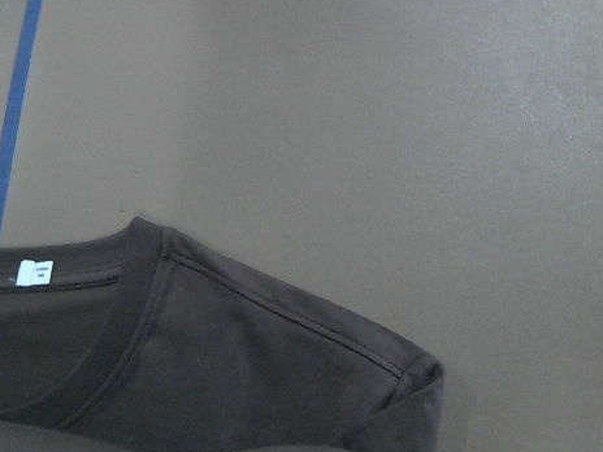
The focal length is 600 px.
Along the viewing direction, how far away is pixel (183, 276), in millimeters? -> It's 294 millimeters away.
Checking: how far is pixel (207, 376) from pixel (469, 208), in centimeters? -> I'd say 14.3 centimeters.
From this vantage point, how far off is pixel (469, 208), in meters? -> Somewhere near 0.275 meters.
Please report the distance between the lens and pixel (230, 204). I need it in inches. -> Approximately 11.8 inches.
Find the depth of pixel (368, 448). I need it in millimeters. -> That's 257 millimeters.
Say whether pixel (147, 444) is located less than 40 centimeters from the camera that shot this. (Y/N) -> Y
